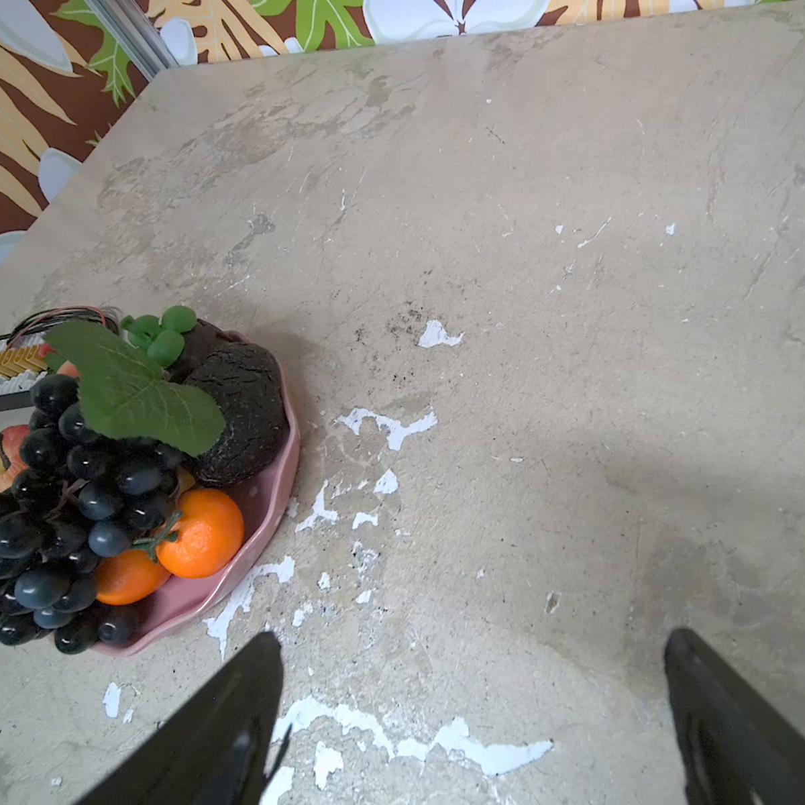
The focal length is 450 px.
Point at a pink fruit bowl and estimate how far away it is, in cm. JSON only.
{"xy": [272, 481], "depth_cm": 27.7}
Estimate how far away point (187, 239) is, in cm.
43.0
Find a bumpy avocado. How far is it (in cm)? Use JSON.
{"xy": [243, 412], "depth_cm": 24.8}
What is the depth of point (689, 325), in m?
0.26
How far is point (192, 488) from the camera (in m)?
0.24
